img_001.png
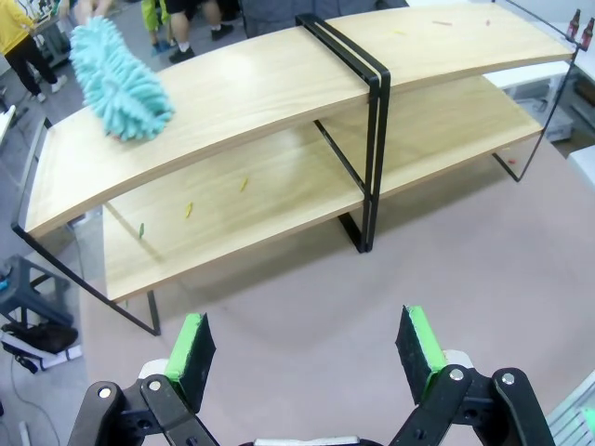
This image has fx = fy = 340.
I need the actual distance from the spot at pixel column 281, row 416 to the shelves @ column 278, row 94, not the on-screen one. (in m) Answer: 0.45
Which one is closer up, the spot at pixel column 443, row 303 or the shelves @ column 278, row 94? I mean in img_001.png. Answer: shelves @ column 278, row 94
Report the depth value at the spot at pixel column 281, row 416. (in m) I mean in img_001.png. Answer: 0.47
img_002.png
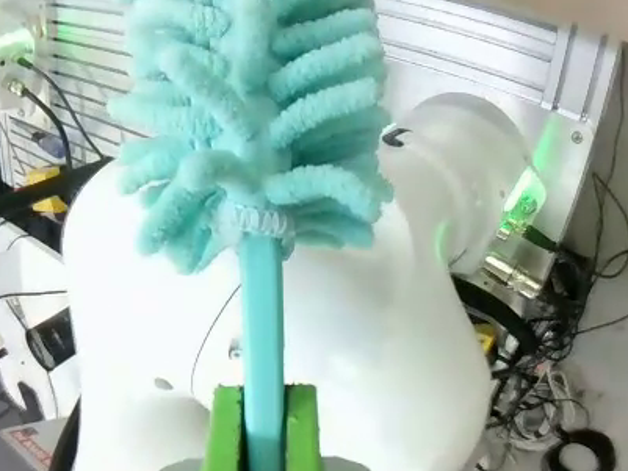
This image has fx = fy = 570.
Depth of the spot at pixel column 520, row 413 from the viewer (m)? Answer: 1.54
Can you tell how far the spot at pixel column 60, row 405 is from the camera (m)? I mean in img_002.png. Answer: 1.10
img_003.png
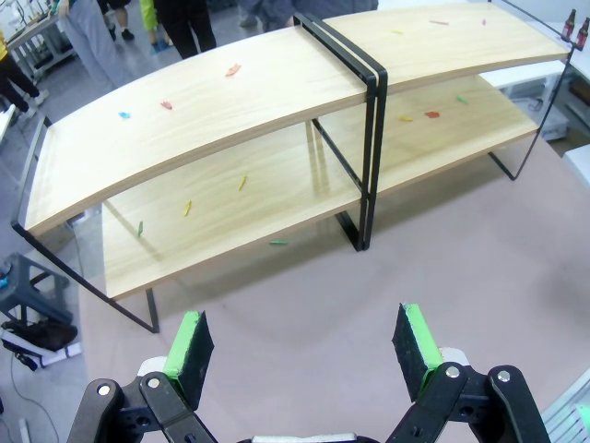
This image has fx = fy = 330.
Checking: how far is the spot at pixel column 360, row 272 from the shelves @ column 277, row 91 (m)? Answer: 0.36
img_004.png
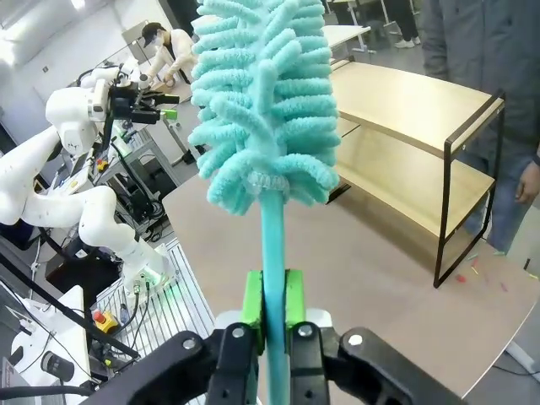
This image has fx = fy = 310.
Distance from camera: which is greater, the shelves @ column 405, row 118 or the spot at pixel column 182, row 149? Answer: spot at pixel column 182, row 149
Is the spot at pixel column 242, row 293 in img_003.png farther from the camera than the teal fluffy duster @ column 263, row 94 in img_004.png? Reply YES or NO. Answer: YES
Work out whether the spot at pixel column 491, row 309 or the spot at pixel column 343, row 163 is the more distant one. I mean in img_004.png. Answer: spot at pixel column 343, row 163
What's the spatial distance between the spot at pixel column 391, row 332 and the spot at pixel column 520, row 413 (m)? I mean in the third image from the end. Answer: 1.48
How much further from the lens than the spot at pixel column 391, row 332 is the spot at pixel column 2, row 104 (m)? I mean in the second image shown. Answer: 0.60
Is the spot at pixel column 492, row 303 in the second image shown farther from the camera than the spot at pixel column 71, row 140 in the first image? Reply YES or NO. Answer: YES
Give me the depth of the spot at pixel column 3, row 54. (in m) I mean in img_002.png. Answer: 0.81
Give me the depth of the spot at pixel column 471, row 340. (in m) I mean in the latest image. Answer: 0.45
